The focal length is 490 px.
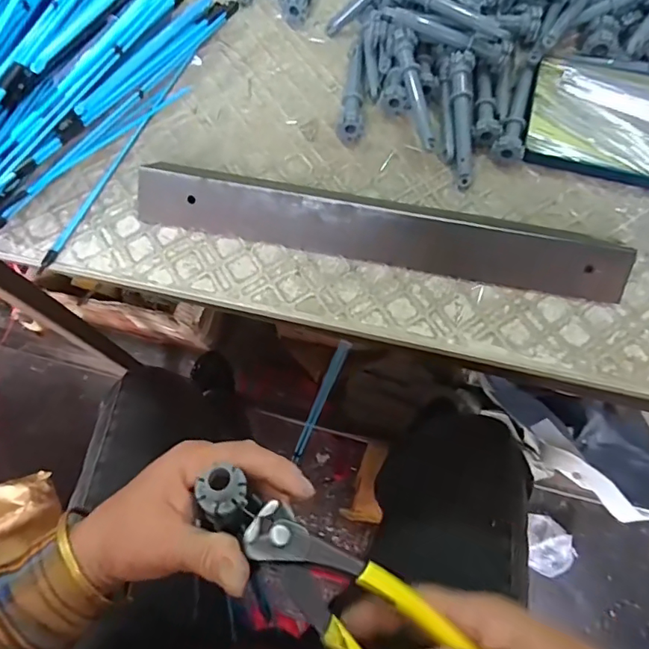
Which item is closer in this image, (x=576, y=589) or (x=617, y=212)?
(x=617, y=212)

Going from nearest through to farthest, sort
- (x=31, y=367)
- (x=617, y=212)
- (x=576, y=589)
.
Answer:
(x=617, y=212) → (x=576, y=589) → (x=31, y=367)

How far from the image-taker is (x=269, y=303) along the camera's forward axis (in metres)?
0.31

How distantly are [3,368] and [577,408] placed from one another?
1.22 m

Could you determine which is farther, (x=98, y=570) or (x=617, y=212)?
(x=617, y=212)

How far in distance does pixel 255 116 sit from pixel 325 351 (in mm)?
745

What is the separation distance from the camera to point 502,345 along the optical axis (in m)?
0.30

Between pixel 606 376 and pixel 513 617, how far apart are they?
0.14 metres

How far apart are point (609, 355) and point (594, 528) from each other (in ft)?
2.83

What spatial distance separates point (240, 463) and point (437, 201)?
217 mm

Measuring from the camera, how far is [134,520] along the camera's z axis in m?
0.27

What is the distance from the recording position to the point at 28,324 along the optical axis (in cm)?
96.2

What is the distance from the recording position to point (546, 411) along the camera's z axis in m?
0.80

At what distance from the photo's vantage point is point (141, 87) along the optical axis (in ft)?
1.13

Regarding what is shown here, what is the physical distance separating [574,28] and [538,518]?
88.0 cm

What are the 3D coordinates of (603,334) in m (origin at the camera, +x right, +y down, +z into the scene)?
(0.173, 0.006, 0.305)

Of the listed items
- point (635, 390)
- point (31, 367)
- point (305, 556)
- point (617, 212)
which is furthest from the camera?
point (31, 367)

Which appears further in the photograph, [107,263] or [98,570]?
[107,263]

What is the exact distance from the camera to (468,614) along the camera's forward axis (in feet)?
0.85

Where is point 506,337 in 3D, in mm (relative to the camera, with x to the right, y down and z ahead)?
(113, 8, 304)

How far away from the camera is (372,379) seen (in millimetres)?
1034

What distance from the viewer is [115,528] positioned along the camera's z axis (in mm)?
269

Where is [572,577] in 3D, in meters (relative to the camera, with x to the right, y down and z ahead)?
(0.471, 0.480, 0.950)
